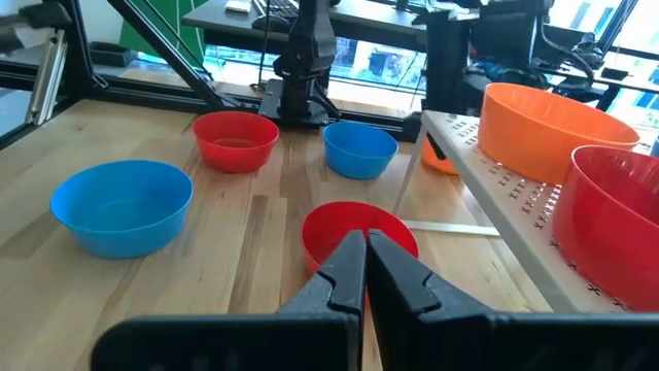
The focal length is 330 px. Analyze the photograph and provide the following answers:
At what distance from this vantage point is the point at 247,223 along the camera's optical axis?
1.281 feet

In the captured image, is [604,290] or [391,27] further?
[391,27]

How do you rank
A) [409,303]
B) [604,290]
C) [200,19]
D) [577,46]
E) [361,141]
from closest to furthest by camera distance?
1. [409,303]
2. [604,290]
3. [361,141]
4. [200,19]
5. [577,46]

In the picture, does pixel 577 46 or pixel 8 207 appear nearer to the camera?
pixel 8 207

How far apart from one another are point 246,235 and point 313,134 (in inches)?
11.42

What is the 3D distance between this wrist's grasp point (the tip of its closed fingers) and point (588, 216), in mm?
131

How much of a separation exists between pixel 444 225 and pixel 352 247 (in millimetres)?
391

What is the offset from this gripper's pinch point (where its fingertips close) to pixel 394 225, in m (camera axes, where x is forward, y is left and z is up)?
(0.258, -0.055, -0.024)

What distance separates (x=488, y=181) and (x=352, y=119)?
0.461 meters

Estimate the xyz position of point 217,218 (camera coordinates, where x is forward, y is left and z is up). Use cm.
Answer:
(38.7, 13.5, -3.8)

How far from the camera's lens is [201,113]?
0.602m

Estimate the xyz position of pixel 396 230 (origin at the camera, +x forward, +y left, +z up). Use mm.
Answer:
(364, -67, -48)

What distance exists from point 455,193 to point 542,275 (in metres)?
0.365

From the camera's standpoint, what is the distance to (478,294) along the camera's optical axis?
361 mm

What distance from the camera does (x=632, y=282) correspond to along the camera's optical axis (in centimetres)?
15.5

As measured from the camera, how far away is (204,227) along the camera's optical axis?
0.372 meters

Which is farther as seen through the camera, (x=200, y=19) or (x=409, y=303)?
(x=200, y=19)

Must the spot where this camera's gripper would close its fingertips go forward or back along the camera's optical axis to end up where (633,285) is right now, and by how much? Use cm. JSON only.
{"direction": "forward", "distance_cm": 4.6}

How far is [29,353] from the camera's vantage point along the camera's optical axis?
0.778 feet

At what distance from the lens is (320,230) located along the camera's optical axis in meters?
0.370

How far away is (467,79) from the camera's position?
44.6 cm

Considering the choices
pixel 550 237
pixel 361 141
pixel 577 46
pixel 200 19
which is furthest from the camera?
pixel 577 46

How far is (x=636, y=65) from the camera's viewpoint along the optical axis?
331.5cm

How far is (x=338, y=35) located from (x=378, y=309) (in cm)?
105.8

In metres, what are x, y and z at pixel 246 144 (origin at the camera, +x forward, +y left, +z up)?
(0.527, 0.139, 0.065)

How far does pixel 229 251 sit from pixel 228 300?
6.0 centimetres

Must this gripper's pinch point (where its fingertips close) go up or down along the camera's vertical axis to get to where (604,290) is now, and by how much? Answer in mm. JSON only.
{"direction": "down", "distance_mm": 34}
